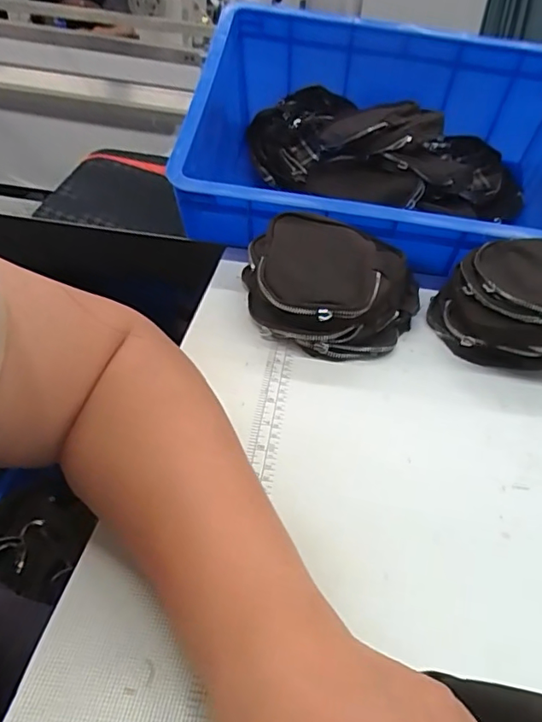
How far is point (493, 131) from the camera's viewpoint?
782 millimetres

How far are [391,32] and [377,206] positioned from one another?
0.339 metres

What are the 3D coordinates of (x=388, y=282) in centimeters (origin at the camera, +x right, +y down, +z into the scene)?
(11.2, -7.4, 47.4)

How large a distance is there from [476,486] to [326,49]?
2.102 feet

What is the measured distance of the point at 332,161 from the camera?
689mm

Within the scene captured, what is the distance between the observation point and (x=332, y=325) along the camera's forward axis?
44.8cm

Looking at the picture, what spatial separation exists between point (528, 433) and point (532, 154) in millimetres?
598

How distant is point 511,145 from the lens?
792 mm

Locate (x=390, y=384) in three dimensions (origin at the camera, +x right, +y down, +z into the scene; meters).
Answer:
(0.104, 0.020, 0.437)

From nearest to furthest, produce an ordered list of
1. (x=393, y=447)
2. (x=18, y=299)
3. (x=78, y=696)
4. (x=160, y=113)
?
1. (x=78, y=696)
2. (x=18, y=299)
3. (x=393, y=447)
4. (x=160, y=113)

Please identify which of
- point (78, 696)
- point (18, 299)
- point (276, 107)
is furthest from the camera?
point (276, 107)

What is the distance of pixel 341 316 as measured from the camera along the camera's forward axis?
0.444m

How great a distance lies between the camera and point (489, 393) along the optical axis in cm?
42.9

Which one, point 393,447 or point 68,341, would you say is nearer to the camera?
point 68,341

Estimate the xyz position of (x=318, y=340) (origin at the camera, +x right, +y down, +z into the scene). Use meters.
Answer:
(0.044, -0.019, 0.454)

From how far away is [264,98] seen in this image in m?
0.781

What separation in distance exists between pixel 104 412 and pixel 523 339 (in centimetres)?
35.2

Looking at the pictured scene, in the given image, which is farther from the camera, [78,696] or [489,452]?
[489,452]

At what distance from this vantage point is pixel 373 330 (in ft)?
1.553

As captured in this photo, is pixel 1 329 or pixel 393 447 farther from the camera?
pixel 393 447

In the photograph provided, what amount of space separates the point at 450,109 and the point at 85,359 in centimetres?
71.6

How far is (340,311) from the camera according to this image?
44.1 cm

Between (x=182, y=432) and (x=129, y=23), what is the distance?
1348 millimetres
